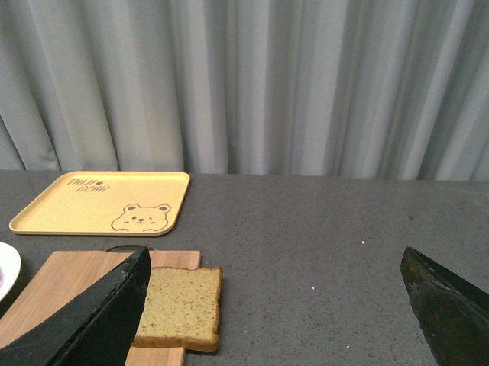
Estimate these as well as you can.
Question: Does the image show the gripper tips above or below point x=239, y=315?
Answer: Above.

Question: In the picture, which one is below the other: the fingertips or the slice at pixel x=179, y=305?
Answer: The slice at pixel x=179, y=305.

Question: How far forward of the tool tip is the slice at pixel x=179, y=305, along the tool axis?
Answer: Approx. 18.4 cm.

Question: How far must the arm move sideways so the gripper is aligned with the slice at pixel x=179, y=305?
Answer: 9.2 cm left.

